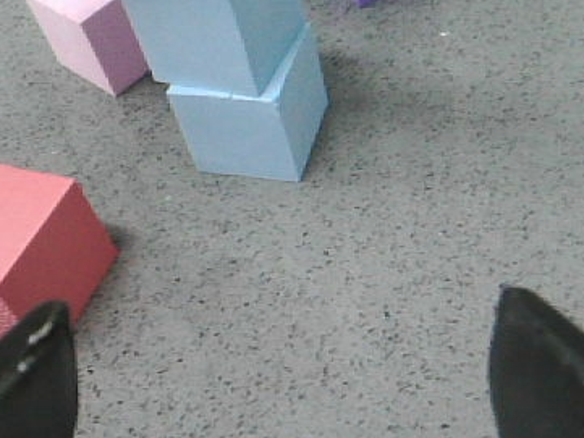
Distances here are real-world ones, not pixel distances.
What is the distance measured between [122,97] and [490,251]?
24.5cm

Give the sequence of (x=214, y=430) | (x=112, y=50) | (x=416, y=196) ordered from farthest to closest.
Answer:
(x=112, y=50)
(x=416, y=196)
(x=214, y=430)

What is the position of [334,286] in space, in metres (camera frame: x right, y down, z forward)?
(0.019, 0.031, 0.376)

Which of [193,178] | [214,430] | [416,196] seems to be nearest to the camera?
[214,430]

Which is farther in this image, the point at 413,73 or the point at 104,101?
the point at 104,101

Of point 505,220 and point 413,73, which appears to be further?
point 413,73

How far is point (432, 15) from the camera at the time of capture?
0.481m

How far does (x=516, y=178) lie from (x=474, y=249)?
48 mm

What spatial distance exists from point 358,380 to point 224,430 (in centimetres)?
6.0

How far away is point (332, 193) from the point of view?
0.410m

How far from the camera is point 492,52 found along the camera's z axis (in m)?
0.451

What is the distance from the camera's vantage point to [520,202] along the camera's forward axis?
0.385m

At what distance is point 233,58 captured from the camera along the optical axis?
1.177 ft

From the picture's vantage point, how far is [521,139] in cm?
40.8

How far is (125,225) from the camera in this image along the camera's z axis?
42.2 cm

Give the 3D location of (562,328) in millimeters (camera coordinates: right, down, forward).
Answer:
(33, 13, 101)

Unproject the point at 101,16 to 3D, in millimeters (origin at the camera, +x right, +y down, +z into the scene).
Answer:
(-111, -117, 451)

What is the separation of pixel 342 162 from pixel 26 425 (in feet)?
1.102

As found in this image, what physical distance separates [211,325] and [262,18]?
0.473 ft

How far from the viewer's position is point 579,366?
0.092m

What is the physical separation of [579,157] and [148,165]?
0.751 feet

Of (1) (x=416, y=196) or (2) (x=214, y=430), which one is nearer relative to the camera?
(2) (x=214, y=430)

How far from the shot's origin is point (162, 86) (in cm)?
48.8
